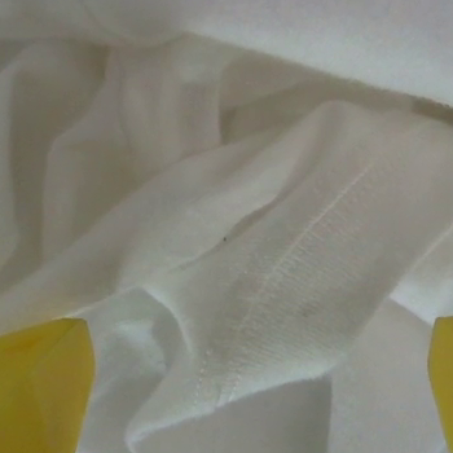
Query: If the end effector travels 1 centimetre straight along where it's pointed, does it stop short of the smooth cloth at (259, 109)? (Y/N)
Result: Y
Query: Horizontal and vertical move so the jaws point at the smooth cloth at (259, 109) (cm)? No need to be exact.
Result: To point right at the smooth cloth at (259, 109), I need to shift 0 centimetres left and 4 centimetres up.
